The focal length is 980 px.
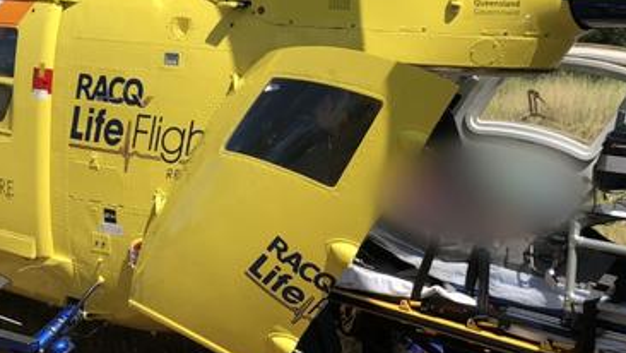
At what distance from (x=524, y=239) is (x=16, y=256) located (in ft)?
8.65

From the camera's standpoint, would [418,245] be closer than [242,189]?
No

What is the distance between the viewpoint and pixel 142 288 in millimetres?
4491

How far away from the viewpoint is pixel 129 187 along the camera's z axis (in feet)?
15.9

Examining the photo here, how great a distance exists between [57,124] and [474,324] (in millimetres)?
2392

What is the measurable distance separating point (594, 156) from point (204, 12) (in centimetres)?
234

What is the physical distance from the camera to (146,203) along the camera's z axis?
15.7ft

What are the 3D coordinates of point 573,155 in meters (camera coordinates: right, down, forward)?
(1.51, -0.12, 5.54)

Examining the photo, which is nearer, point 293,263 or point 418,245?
point 293,263

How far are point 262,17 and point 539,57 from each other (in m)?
1.35

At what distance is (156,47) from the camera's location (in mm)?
4824

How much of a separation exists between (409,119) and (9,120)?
237 centimetres

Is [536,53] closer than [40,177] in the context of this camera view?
Yes

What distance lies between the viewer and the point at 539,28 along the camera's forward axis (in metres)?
4.01

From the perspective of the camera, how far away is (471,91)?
583cm

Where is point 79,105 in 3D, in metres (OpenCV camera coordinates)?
(-1.17, -0.36, 5.05)

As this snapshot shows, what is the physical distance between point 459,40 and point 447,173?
2.06 ft

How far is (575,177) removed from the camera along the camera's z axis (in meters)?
5.10

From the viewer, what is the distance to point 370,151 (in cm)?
402

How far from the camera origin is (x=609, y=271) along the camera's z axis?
181 inches

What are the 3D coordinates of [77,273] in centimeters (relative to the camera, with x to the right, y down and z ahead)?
(-118, 49, 509)
